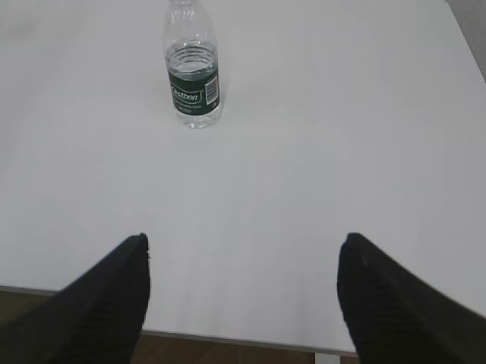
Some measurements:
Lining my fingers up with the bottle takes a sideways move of 1.8 inches left.
